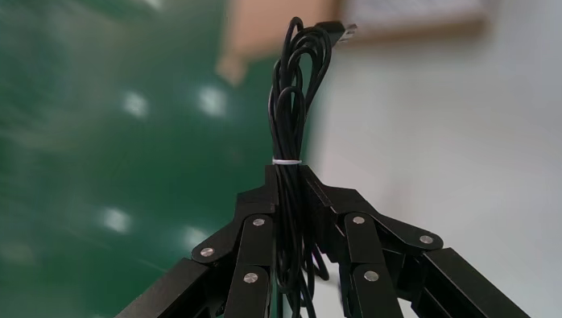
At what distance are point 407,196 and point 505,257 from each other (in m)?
0.121

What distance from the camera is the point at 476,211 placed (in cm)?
39.4

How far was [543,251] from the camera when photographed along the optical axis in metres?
0.351

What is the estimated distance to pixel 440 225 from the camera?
16.39 inches

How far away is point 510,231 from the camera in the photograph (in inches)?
14.61

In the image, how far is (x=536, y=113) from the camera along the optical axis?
1.229 ft

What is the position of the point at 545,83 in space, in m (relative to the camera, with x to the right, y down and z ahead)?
(0.274, -0.078, 0.376)

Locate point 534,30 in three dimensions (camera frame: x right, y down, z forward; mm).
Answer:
(273, -139, 392)

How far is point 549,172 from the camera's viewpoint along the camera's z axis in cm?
35.8

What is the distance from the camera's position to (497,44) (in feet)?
1.353

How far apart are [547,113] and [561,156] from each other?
47 mm

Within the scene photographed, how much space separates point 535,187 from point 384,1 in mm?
296

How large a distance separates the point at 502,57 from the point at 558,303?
0.858 ft

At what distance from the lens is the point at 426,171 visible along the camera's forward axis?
43.7 centimetres

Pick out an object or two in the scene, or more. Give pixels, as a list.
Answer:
- cord (289, 117)
